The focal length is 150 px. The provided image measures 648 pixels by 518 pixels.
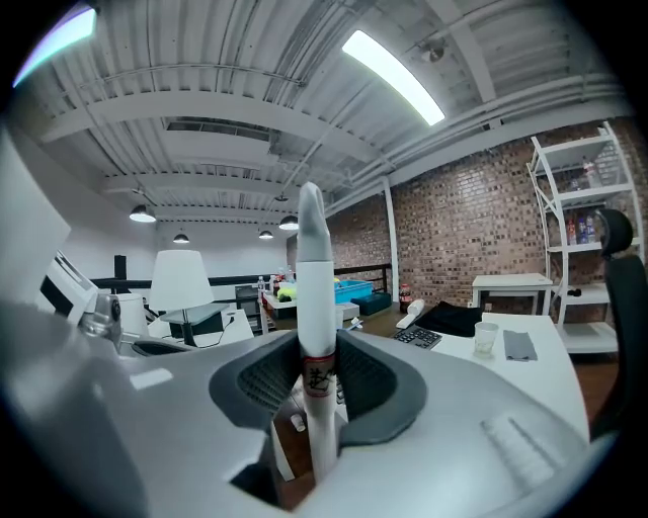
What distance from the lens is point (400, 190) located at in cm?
239.0

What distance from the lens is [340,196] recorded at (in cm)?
375.8

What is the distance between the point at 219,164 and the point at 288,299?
2.35m

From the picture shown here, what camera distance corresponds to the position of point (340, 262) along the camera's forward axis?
381.4 centimetres

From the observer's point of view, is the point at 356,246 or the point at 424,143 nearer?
the point at 424,143

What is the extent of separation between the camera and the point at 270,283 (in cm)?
127.9

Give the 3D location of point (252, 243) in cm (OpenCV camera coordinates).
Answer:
(-241.7, -44.3, 504.0)

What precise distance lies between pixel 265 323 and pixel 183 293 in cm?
112.3

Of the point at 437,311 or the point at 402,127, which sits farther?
the point at 402,127

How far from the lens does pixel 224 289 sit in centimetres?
461.1

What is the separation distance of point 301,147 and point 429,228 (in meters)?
2.39

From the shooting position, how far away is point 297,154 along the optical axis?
2305mm

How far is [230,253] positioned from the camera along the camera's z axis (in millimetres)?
4681

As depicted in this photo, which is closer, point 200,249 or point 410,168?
point 410,168

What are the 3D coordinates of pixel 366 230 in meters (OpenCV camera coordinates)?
(0.921, -0.543, 3.102)

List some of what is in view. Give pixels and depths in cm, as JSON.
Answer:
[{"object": "broom", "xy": [311, 254], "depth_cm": 8.4}, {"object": "small label", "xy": [319, 377], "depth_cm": 8.5}]

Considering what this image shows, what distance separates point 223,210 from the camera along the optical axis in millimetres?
4140

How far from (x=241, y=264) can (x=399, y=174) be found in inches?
199.88
